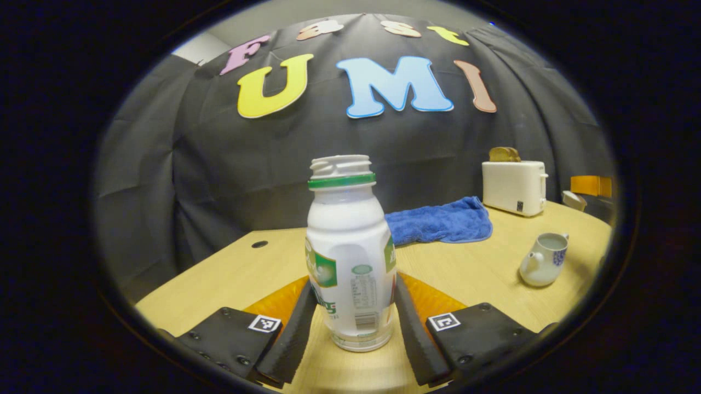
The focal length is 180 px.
Judge whether pixel <377, 259> lies more than 20 cm away from the camera. Write 1 for yes and 0 for no.
0
Checking: how far is the bench at <465, 273> from my camera right now? I need it in centimetres. Tell me briefly.
About 21.0 cm from the camera.
Distance of pixel <447, 178> from camera < 30 cm? Write 1 for yes and 0 for no.
0
In terms of depth, which comes first from the camera: pixel <465, 108> or pixel <324, 296>? Tell me briefly.
Pixel <324, 296> sits closer.
